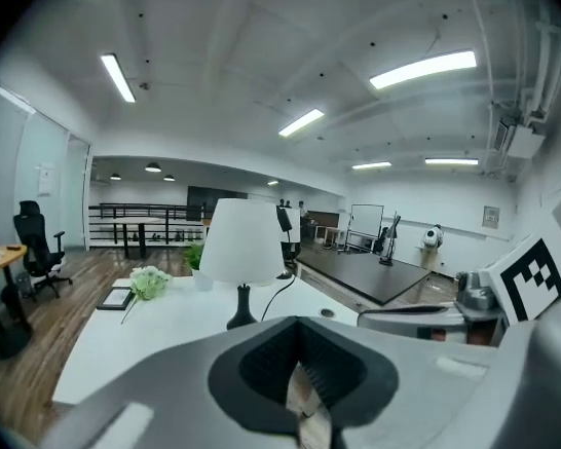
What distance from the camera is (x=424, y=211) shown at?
11.060 ft

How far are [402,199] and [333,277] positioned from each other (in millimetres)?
4736

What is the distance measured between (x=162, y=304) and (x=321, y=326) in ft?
1.925

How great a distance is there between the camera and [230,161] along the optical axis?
3821mm

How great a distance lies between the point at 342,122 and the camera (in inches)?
121.11

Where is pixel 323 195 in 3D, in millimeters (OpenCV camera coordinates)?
(1631, -1132, 5824)

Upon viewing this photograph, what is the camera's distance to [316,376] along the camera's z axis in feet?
0.225

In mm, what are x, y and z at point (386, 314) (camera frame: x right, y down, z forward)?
(95, 80, 106)

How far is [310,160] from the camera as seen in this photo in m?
4.883

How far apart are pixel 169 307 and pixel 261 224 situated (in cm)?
44.0

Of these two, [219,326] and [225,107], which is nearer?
[219,326]

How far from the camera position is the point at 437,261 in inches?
116.39

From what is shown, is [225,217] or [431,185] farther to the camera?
[431,185]

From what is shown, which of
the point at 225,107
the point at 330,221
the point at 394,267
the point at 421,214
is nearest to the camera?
the point at 394,267

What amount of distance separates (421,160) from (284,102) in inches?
152.11

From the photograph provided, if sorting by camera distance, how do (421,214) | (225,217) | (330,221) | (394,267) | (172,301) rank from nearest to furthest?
1. (225,217)
2. (172,301)
3. (394,267)
4. (421,214)
5. (330,221)

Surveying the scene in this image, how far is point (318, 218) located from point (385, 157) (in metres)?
3.050

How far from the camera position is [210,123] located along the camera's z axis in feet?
10.639

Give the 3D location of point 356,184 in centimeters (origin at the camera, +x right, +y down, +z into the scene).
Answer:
(285.5, -158.5, 547.7)

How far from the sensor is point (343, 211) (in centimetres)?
564.7

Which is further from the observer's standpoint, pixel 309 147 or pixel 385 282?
pixel 309 147

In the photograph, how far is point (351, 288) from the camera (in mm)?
763

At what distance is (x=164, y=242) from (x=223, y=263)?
4.153 metres
